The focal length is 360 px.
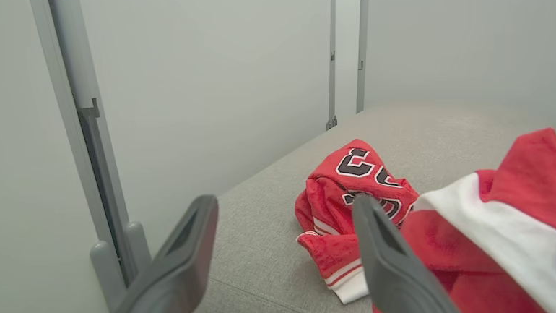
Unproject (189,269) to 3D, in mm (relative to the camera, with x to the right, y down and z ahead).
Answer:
(-20, 26, 79)

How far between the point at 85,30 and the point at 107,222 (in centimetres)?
35.3

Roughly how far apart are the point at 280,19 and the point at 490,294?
3.633 feet

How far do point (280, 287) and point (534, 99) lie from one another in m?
1.119

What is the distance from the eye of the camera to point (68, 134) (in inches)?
24.18

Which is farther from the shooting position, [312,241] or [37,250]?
[37,250]

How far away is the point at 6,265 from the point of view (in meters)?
0.546

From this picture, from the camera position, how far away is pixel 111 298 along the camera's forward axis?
0.720m

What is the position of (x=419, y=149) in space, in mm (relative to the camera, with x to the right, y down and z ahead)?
(274, -13, 667)

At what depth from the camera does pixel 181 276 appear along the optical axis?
77 millimetres

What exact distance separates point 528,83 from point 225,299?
3.802 ft

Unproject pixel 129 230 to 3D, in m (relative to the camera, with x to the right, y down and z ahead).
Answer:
(-0.307, 0.154, 0.737)

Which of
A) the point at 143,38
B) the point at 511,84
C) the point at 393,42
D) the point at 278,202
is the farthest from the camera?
the point at 393,42

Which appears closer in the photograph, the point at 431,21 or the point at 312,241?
the point at 312,241

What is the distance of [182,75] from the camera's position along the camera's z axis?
2.669ft

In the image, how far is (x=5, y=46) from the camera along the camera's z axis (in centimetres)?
52.0

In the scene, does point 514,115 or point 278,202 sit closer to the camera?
point 278,202

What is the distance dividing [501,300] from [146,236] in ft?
2.533

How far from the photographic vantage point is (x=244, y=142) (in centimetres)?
105.3

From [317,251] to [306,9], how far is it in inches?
42.58

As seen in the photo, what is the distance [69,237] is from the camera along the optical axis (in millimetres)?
633

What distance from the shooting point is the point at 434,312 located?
0.203 ft

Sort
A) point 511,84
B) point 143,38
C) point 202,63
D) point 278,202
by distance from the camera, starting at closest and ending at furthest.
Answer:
point 278,202 → point 143,38 → point 202,63 → point 511,84
